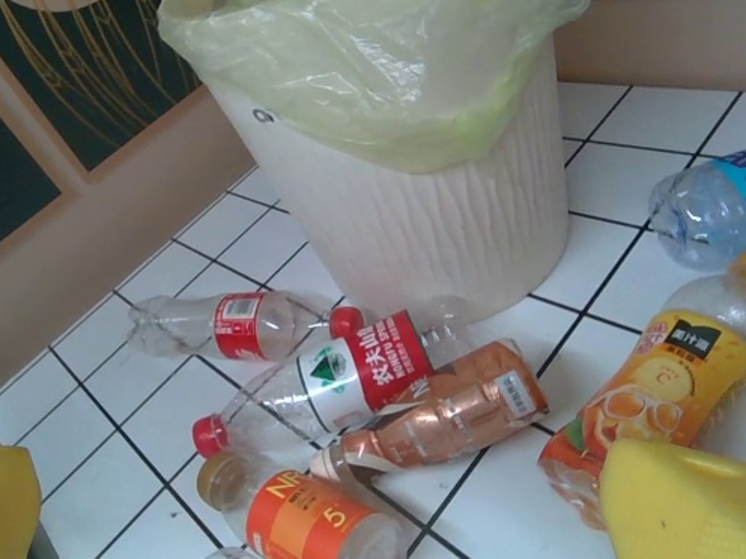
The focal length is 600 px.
Of the two objects the orange label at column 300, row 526 and the orange juice bottle at column 718, row 331, the farther one from the fingertips is the orange juice bottle.
The vertical direction in the picture that takes the orange label to the copper-bottomed bottle at column 483, row 395 is up.
The side of the image the copper-bottomed bottle at column 483, row 395 must move toward to reach the orange label is the left.
